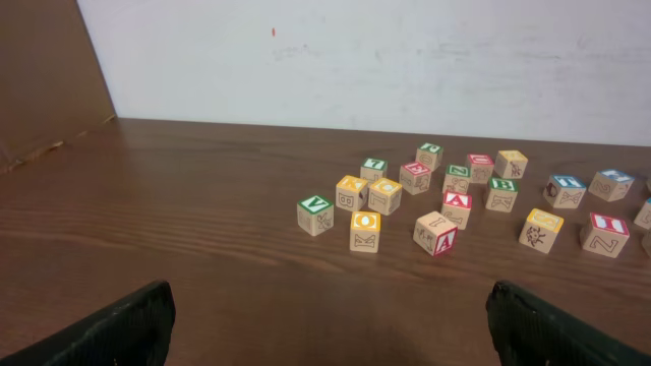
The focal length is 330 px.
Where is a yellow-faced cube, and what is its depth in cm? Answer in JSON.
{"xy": [364, 220], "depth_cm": 34.0}
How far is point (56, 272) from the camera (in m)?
0.319
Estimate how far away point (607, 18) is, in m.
0.476
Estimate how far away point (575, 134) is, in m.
0.568
